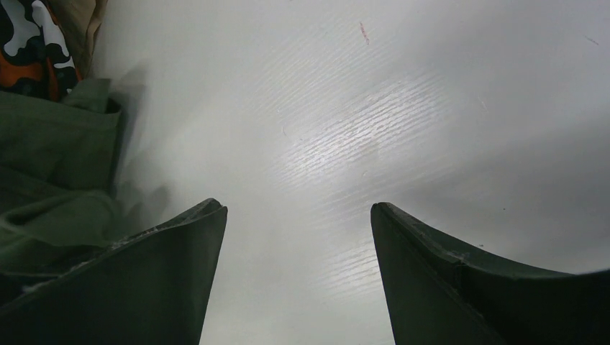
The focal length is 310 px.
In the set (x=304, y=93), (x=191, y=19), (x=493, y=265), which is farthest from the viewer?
(x=191, y=19)

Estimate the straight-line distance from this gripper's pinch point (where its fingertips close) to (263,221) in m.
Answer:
0.129

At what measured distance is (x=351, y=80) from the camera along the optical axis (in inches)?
8.81

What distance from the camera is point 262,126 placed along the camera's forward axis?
262 millimetres

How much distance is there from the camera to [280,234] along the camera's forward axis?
26.5 cm

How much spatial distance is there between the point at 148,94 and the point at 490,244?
332mm

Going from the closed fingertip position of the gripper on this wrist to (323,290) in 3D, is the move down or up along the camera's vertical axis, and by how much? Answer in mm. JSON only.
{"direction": "down", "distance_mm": 79}

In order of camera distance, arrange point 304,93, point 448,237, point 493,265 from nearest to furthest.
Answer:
1. point 493,265
2. point 448,237
3. point 304,93

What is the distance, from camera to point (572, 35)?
0.546 ft

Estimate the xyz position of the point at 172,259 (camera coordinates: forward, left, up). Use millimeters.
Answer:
(90, 38, -26)

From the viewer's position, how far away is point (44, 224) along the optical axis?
0.975 feet

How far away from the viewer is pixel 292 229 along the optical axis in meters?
0.259

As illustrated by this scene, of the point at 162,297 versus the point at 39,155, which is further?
the point at 39,155

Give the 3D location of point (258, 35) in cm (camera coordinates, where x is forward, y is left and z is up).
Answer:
(25.5, 3.6, 11.2)

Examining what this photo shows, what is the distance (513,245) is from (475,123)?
0.256ft

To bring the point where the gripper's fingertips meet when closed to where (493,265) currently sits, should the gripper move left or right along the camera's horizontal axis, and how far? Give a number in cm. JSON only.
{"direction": "right", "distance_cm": 4.8}

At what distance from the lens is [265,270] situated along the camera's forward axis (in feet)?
0.905

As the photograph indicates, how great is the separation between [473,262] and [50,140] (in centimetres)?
38.3

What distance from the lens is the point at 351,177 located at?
23.1 centimetres

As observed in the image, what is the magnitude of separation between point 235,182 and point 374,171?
5.00 inches

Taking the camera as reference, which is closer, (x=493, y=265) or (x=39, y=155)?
(x=493, y=265)

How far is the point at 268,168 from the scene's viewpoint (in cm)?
26.4

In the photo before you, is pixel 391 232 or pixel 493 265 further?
pixel 391 232

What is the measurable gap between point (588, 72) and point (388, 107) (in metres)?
0.107

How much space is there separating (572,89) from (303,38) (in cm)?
17.3

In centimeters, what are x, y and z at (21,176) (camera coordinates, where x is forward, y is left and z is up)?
(30.4, 27.8, -0.5)

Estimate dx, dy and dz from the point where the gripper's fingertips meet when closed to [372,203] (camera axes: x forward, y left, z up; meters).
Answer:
(0.077, -0.053, -0.005)
